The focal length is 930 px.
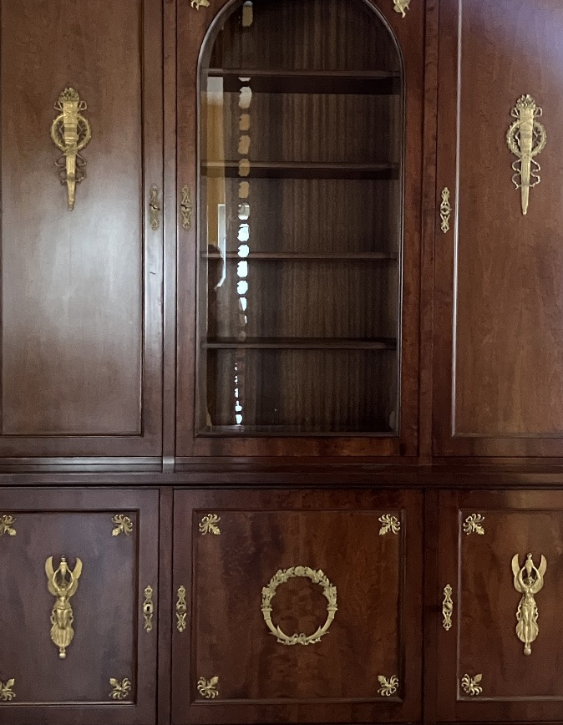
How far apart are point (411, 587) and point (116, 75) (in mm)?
1687

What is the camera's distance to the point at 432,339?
2681 mm

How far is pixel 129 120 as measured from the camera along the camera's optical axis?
2.59 meters

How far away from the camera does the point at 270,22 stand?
2.68m

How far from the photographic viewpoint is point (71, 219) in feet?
8.56

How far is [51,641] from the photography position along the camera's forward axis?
268 cm

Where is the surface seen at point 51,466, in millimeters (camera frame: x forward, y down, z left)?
(2649, 293, 651)

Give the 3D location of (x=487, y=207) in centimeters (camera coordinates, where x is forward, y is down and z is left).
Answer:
(267, -45, -60)

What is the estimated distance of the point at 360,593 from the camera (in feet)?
8.90

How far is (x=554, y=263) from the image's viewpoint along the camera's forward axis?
2698mm

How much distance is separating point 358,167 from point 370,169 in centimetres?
4

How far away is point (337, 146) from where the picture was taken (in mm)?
2777

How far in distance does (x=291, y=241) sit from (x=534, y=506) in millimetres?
1055

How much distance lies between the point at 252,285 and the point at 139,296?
0.35 m

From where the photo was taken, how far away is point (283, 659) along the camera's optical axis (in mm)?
2716

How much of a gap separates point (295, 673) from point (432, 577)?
482 millimetres

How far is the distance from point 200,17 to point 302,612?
1716 millimetres

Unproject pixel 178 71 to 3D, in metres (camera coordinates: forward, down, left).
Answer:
(2.58, -0.82, 0.29)
